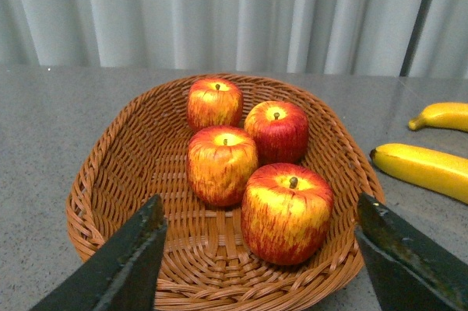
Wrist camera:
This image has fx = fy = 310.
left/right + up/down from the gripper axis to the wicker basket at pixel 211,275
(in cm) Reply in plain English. The sideways and vertical offset from the gripper's axis to the wicker basket at pixel 211,275 is 2.1 cm left and 13.9 cm down.
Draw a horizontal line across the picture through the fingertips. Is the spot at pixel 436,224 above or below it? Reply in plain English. In the picture, the spot at pixel 436,224 is below the fingertips.
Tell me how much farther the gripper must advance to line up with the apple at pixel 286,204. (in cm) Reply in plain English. Roughly 7.3 cm.
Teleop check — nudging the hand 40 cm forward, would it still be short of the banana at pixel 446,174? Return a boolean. False
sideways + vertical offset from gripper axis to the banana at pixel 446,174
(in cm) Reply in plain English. Aligning the claw with the banana at pixel 446,174 in the gripper's own frame takes 22.0 cm right and 13.1 cm down.
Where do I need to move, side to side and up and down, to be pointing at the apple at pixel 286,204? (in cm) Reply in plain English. 3.0 cm right and 7.5 cm down in the tool frame.
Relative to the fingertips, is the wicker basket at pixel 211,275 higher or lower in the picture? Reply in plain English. The wicker basket at pixel 211,275 is lower in the picture.
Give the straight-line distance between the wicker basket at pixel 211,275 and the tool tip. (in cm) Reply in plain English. 15.6 cm, roughly.
